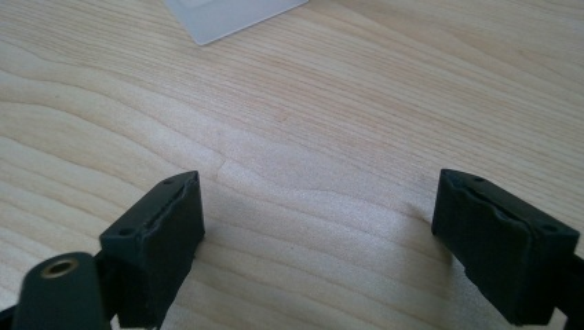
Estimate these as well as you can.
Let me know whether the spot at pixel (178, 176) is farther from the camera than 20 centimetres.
no

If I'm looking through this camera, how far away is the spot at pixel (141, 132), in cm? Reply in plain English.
From the lens, the spot at pixel (141, 132) is about 12.5 centimetres away.

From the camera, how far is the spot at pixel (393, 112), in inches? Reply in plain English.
In this image, the depth of the spot at pixel (393, 112) is roughly 5.1 inches.

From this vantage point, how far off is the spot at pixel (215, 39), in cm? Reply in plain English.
The depth of the spot at pixel (215, 39) is 15.3 centimetres.

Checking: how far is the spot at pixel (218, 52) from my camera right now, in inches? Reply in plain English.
The z-distance from the camera to the spot at pixel (218, 52) is 5.8 inches.

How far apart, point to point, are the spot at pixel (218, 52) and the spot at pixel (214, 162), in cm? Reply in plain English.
The spot at pixel (218, 52) and the spot at pixel (214, 162) are 6.3 centimetres apart.

